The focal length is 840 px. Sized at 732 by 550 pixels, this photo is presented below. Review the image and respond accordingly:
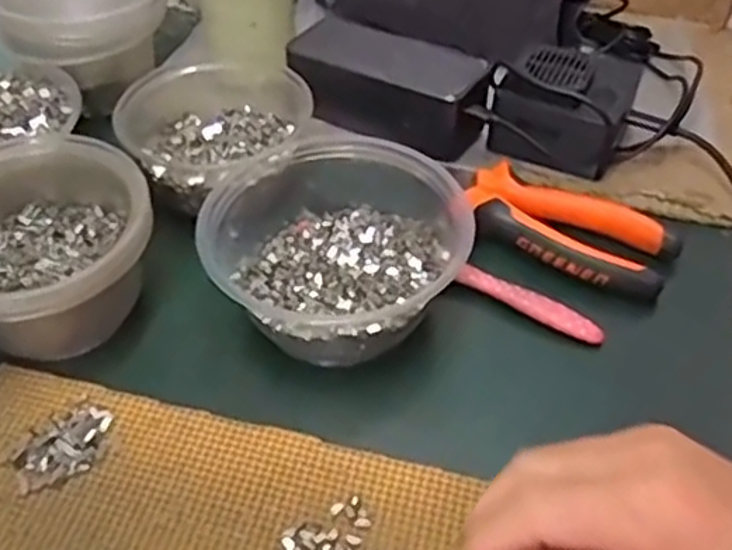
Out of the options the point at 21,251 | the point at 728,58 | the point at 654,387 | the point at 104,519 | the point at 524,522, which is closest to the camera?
the point at 524,522

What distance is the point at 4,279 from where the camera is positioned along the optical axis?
41.6cm

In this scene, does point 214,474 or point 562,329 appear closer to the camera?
point 214,474

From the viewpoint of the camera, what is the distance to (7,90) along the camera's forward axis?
0.50 m

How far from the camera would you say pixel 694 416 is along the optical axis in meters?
0.53

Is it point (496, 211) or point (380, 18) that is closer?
point (496, 211)

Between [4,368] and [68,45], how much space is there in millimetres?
209

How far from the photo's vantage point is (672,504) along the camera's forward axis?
283 mm

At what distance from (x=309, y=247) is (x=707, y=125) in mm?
295

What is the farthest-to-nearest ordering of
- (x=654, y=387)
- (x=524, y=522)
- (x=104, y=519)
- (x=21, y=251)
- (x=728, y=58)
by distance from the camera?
(x=728, y=58) > (x=654, y=387) > (x=21, y=251) > (x=104, y=519) > (x=524, y=522)

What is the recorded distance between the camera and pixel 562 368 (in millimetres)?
541

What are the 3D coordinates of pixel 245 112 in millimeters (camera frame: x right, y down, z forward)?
(-78, -105, 533)

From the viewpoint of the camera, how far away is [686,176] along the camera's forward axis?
20.52 inches

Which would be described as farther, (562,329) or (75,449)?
(562,329)

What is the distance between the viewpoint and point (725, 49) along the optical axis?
2.026ft

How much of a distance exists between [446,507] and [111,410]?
0.16 metres

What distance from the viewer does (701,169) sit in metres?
0.53

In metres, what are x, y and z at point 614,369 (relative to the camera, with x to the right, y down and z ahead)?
(0.156, 0.059, 0.535)

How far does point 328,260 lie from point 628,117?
0.699 feet

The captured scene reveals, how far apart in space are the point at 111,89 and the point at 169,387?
0.767ft

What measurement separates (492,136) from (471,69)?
46 millimetres

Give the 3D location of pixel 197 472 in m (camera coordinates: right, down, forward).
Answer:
(-0.076, 0.089, 0.379)

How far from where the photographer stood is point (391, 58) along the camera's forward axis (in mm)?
523
